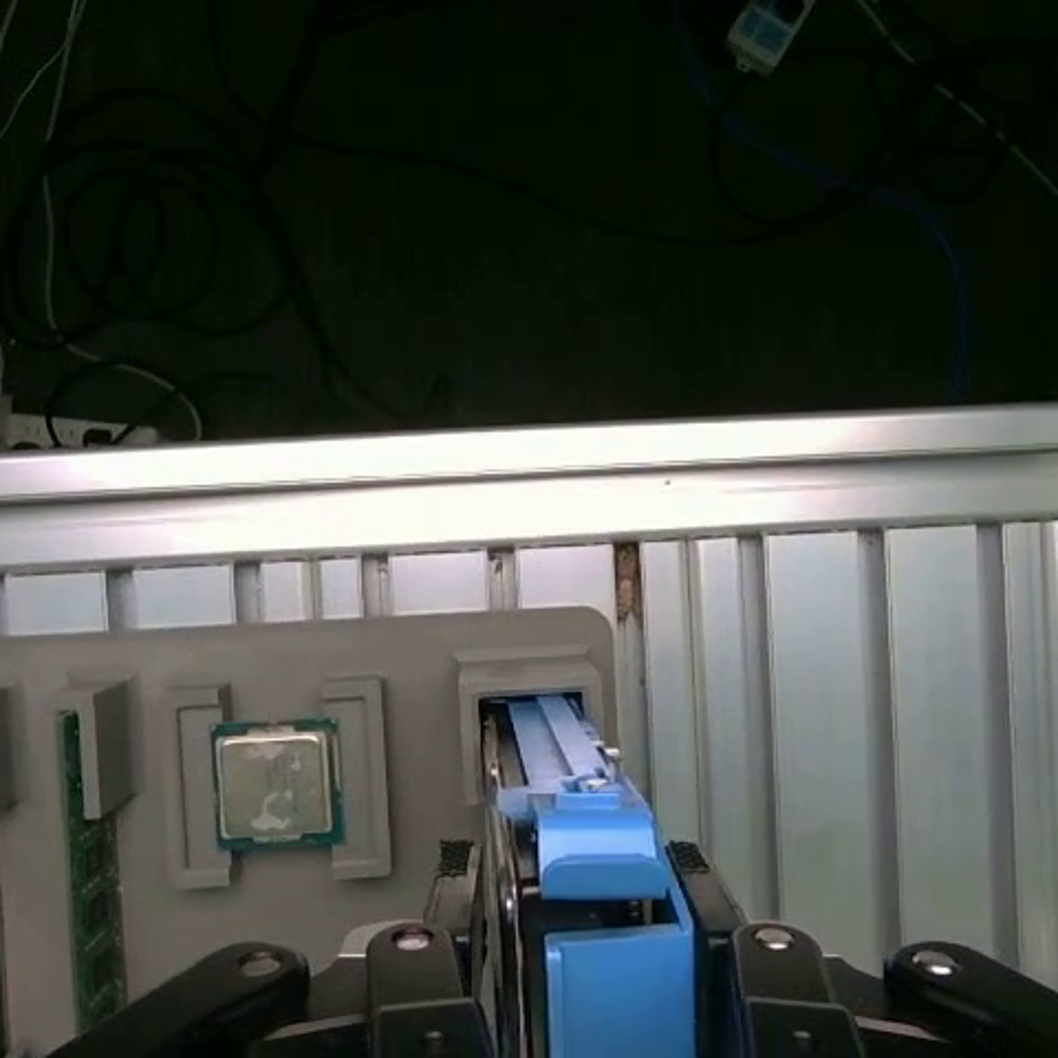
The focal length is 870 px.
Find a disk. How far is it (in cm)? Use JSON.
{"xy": [556, 752], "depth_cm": 18.2}
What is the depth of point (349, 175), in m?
1.102
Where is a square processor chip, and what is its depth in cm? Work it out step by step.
Position in the image: (276, 785)
Edge pixels: (215, 789), (341, 780)
Size in the image = √((341 - 215)² + (789 - 780)²) = 126 px
Real size ≈ 3.7 cm
Depth = focal length · real size / size in the image = 870 · 3.7 / 126 = 25.5 cm
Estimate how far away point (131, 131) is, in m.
1.096
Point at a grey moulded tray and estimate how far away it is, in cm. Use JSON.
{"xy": [45, 664], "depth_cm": 26.3}
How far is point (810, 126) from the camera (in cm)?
112.7
